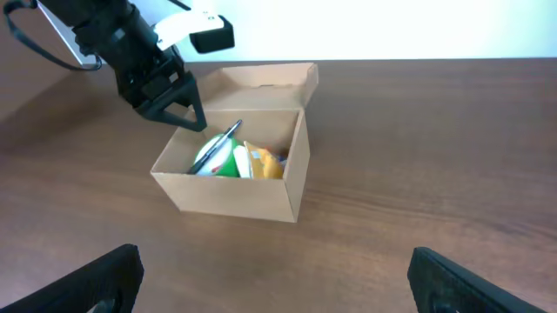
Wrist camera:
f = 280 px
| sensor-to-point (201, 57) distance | 82.6 cm |
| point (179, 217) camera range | 44.7 cm |
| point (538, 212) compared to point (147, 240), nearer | point (538, 212) |
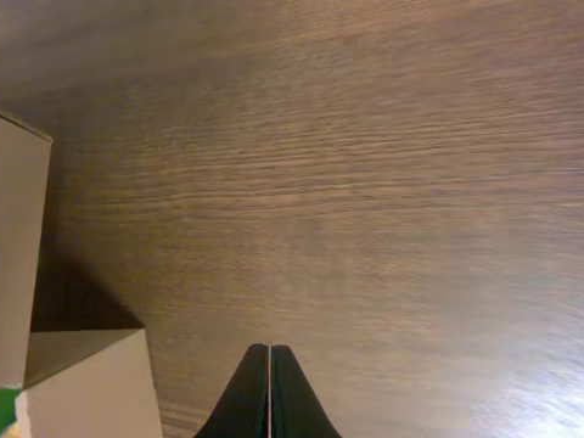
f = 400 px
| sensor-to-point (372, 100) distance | 22.4 cm |
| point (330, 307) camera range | 24.0 cm |
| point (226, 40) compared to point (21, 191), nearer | point (21, 191) |
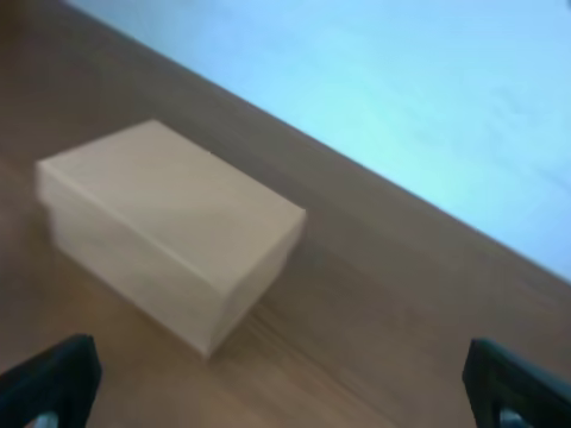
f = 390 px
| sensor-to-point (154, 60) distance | 78.1 cm |
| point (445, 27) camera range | 54.5 cm |
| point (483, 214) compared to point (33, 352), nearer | point (33, 352) |
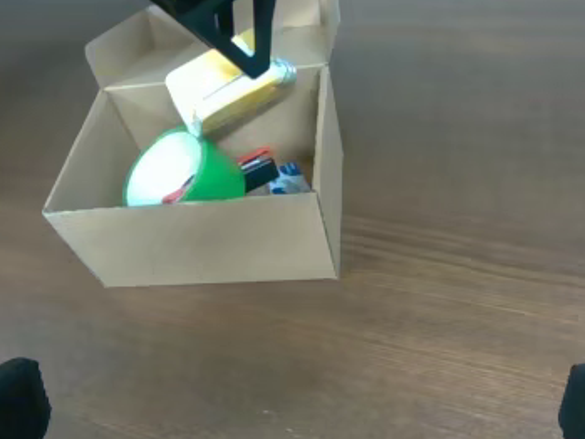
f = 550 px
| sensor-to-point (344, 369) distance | 36.9 cm |
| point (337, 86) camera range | 56.0 cm |
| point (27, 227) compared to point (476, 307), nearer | point (476, 307) |
